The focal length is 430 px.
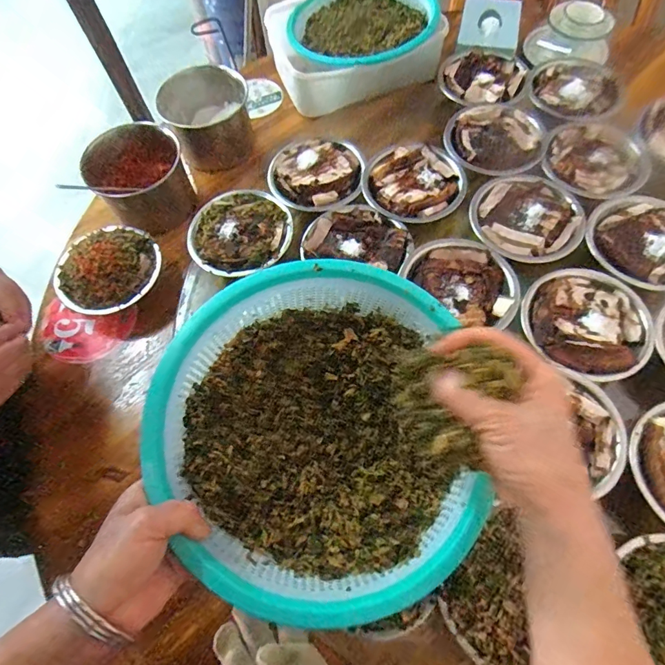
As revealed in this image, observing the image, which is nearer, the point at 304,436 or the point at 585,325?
the point at 304,436

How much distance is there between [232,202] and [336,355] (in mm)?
375

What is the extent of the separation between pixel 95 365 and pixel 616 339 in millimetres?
722

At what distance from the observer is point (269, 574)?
330 mm

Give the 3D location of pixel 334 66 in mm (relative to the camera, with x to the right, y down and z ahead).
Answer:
(4, -510, 824)

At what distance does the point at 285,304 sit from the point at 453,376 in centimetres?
18.9

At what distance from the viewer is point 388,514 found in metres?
0.36

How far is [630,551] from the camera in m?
0.45

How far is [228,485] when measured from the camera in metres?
0.35

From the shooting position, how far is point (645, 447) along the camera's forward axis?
1.591 feet

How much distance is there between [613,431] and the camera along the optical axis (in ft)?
1.60

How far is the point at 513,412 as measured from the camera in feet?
0.85

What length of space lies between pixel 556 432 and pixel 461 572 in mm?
255

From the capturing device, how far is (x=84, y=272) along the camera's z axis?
0.61 meters

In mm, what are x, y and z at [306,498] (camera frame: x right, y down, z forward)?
(-22, 145, 376)

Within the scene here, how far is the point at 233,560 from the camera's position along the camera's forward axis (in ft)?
1.07

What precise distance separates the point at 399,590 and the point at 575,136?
2.349 ft

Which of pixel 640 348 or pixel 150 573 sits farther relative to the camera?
pixel 640 348

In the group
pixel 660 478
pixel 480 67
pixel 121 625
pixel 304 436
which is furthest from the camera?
pixel 480 67

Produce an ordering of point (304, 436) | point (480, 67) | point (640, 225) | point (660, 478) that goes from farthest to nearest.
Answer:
point (480, 67)
point (640, 225)
point (660, 478)
point (304, 436)

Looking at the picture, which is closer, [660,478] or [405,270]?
[660,478]

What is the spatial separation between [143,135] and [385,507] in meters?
0.72

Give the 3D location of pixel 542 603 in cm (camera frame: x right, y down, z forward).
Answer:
(12.3, 15.9, 25.2)
